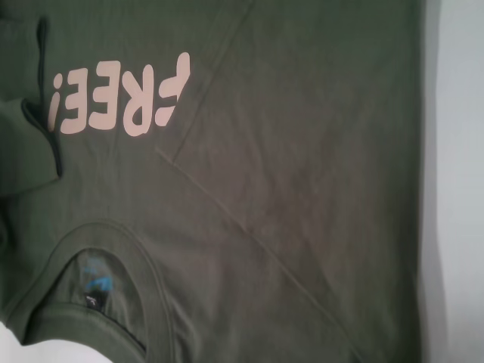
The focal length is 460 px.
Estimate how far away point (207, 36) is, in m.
0.298
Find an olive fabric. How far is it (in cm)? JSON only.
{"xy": [221, 212], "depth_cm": 28.1}
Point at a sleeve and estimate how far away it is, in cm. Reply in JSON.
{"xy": [29, 160], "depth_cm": 42.3}
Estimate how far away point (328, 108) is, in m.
0.236
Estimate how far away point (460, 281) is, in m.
0.196
